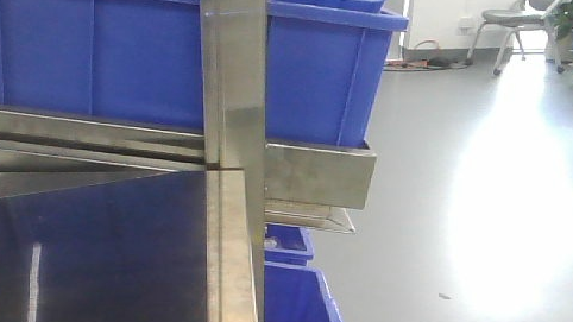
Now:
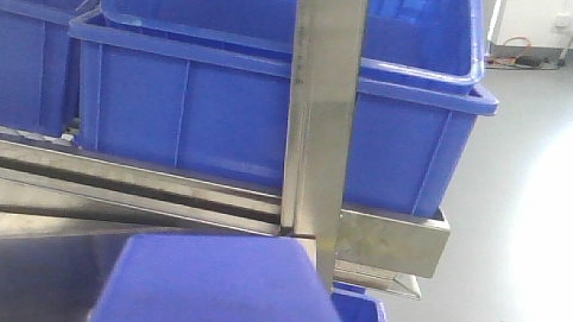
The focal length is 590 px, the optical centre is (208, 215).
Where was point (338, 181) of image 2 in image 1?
[259, 103]
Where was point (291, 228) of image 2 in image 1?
[217, 163]
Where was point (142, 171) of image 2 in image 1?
[54, 120]
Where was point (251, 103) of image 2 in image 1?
[164, 38]
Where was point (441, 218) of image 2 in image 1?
[367, 147]
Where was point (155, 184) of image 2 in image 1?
[69, 133]
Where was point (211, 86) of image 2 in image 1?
[119, 22]
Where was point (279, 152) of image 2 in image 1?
[199, 90]
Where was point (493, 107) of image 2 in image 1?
[405, 19]
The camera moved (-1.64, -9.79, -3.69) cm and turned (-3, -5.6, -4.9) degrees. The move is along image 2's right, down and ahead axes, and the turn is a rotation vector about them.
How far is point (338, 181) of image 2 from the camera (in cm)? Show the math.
In image 1: (259, 103)
Lens distortion: small
Without the rotation = (259, 103) rotated by (3, 5.6, 4.9) degrees = (330, 76)
Disparity in y = 76 - 181 = -105 px
Pixels from centre = 76 - 215 = -139 px
Depth = (focal length * move down - pixels from centre * move ahead) / disparity = (590 * (-9.79) - (-139) * (-3.69)) / (-105) = (-5776.1 - 512.91) / (-105) = -6289.01 / (-105) = 59.9 cm
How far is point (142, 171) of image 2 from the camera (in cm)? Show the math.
In image 1: (54, 120)
Lens distortion: small
Without the rotation = (54, 120) rotated by (3, 5.6, 4.9) degrees = (123, 80)
Disparity in y = 80 - 171 = -91 px
Pixels from centre = 80 - 215 = -135 px
Depth = (focal length * move down - pixels from centre * move ahead) / disparity = (590 * (-9.79) - (-135) * (-3.69)) / (-91) = (-5776.1 - 498.15) / (-91) = -6274.25 / (-91) = 68.9 cm
